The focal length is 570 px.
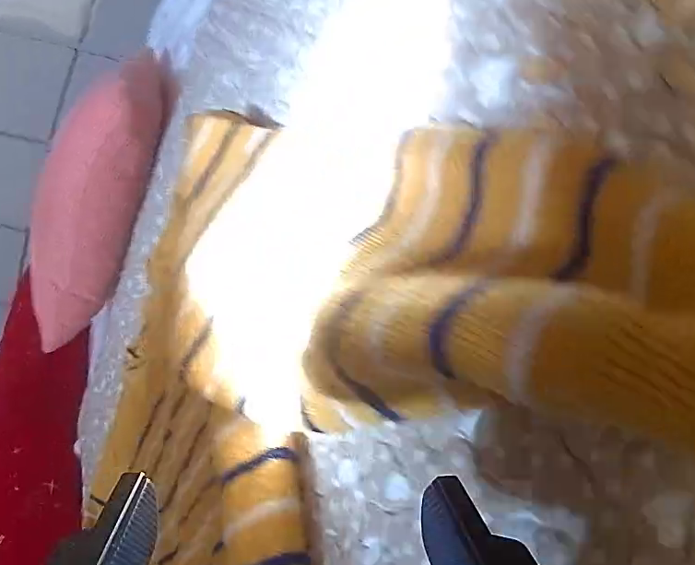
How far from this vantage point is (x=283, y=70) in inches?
15.93

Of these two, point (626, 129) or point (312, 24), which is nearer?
point (626, 129)

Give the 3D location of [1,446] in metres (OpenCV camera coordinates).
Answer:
(-0.556, 0.258, 0.763)

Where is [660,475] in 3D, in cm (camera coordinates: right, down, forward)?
(7.8, 4.4, 11.8)

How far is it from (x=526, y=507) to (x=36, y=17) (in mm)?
2313

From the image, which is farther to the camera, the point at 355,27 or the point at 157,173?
the point at 157,173

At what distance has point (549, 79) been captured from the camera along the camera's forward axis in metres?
0.18

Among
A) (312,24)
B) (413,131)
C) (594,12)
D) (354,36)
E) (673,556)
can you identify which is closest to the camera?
(673,556)

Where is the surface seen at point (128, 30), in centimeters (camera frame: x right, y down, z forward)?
(-82.0, -100.3, 194.0)

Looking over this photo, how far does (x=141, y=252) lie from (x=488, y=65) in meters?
0.59

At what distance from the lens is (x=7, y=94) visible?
6.189ft

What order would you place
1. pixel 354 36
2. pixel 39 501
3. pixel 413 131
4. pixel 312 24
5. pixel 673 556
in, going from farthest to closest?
pixel 39 501 → pixel 312 24 → pixel 354 36 → pixel 413 131 → pixel 673 556

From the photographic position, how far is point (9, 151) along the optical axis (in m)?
2.01

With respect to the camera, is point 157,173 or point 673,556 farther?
point 157,173

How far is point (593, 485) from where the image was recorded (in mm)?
134

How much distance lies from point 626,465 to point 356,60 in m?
0.25

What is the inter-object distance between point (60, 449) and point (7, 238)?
1.82 m

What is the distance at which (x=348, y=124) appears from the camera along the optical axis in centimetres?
29.5

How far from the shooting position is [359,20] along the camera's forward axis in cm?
30.9

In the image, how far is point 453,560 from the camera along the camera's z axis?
0.09m

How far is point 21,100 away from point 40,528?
6.133ft

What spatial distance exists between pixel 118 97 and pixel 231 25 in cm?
18.3

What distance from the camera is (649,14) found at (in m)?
0.14
